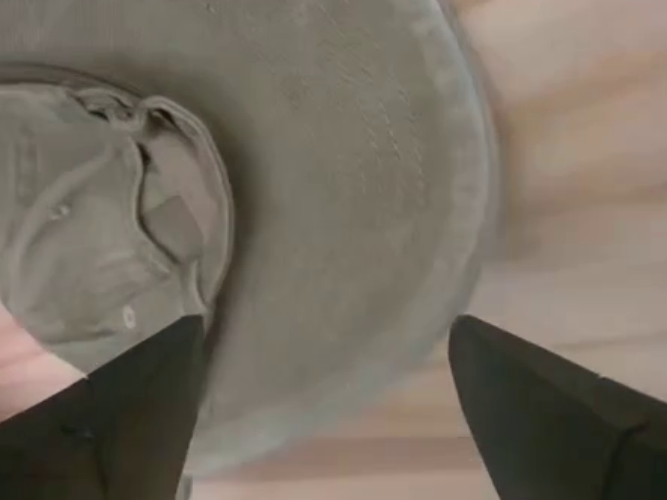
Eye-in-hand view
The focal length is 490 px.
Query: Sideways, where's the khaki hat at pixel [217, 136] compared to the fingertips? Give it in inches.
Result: 1.1 in to the left
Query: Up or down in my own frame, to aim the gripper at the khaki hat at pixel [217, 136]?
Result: Up
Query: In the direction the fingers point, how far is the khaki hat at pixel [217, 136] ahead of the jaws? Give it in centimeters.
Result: About 4.0 cm
